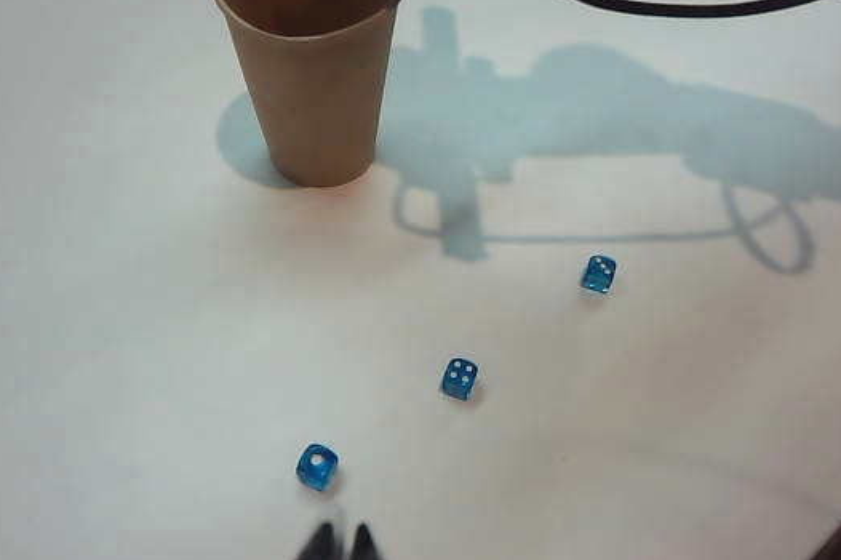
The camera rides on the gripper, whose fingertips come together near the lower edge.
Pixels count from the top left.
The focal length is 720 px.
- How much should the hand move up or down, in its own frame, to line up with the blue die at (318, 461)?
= 10.6 centimetres down.
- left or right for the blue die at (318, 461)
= left
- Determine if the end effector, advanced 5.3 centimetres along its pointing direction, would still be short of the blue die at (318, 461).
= Yes.
